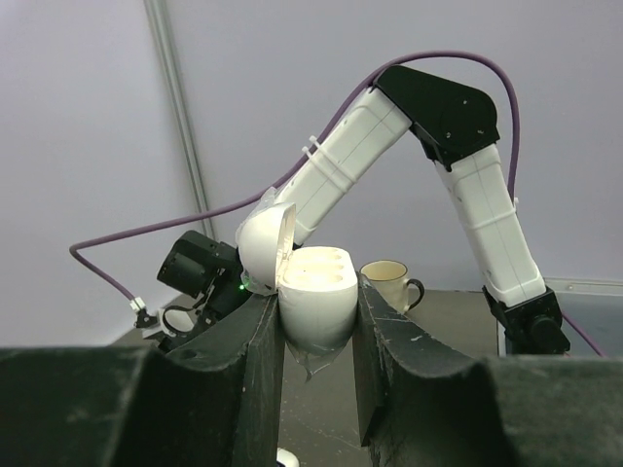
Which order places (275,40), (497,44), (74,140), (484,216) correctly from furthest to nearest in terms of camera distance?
(275,40), (74,140), (497,44), (484,216)

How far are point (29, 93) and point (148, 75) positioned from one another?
282mm

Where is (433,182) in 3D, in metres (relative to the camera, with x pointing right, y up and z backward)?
(0.244, 0.108, -0.791)

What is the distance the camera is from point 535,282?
0.439m

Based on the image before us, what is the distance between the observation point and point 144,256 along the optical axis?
873 millimetres

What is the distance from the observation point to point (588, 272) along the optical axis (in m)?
0.744

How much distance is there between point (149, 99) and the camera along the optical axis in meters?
0.879

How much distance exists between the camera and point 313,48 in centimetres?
79.3

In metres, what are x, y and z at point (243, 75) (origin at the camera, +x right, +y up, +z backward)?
(-0.167, 0.366, -0.872)

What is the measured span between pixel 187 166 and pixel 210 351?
0.994 meters

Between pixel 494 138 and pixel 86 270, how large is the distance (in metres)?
0.737

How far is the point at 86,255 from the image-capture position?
74.3 cm

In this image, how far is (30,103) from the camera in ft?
2.121

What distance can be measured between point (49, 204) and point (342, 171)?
1.910ft

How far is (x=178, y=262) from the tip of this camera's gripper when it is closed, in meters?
0.314

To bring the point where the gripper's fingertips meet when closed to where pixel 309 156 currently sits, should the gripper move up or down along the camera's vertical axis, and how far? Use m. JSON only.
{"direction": "up", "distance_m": 0.101}

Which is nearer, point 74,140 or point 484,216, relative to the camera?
point 484,216

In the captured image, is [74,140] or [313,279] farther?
[74,140]

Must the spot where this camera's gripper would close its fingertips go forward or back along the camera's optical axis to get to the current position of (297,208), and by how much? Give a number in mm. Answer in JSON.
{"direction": "forward", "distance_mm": 260}

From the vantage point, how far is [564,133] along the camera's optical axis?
679mm

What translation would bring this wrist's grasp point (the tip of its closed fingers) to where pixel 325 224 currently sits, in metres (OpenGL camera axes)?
(0.021, 0.043, -0.771)

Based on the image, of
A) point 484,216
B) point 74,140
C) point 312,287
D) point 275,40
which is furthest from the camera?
point 275,40

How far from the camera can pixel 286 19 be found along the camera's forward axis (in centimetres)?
79.3

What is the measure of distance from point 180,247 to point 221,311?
86mm

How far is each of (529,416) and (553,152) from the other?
805 mm

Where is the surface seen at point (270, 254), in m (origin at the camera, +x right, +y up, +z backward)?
(-0.013, -0.006, -0.111)

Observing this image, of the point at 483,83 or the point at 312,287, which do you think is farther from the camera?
the point at 483,83
